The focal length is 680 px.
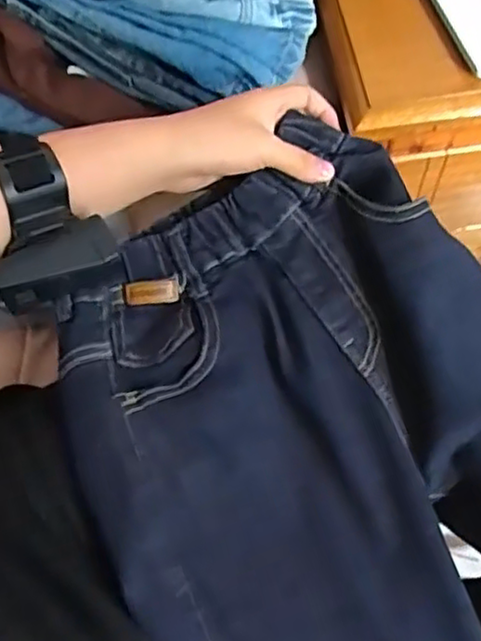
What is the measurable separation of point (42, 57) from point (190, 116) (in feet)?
0.74

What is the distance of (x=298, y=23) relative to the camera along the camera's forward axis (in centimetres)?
59.9

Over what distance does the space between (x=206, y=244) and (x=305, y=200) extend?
76 millimetres

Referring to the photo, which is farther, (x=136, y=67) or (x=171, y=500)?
(x=136, y=67)

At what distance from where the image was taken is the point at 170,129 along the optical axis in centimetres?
42.5

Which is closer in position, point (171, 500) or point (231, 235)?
point (171, 500)

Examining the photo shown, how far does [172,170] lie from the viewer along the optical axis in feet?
1.39

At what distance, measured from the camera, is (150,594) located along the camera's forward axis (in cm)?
41.3

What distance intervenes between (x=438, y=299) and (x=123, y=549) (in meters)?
0.25

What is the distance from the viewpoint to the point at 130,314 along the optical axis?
1.594 feet

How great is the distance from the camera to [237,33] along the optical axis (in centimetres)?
57.7

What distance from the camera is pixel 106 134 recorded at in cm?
41.4

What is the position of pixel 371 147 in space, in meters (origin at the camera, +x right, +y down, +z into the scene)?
(0.093, -0.123, 0.470)

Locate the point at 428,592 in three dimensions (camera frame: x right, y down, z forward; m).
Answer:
(0.115, 0.164, 0.425)

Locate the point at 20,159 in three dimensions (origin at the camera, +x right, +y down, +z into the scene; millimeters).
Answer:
(-123, -92, 386)

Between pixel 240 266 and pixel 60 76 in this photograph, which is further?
pixel 60 76

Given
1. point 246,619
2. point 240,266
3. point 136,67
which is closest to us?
point 246,619

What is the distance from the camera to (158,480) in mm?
429

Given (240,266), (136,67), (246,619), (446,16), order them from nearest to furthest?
(246,619), (240,266), (136,67), (446,16)

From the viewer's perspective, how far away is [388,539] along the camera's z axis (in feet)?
1.44

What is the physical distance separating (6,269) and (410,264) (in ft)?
0.82

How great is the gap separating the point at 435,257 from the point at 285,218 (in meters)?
0.10

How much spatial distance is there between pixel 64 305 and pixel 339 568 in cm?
24.6
